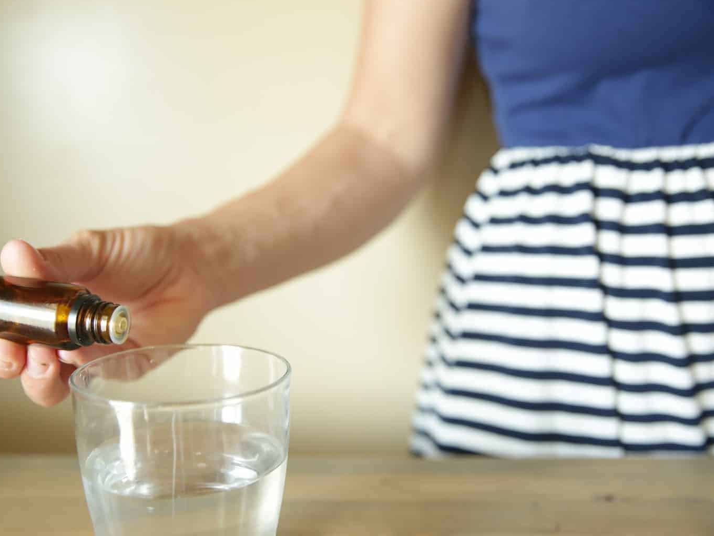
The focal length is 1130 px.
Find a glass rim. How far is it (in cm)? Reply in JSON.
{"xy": [175, 404], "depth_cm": 39.3}
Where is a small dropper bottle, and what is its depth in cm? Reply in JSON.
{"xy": [46, 313], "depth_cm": 43.2}
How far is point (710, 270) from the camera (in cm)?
61.1
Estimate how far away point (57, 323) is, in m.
0.431
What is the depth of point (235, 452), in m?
0.422
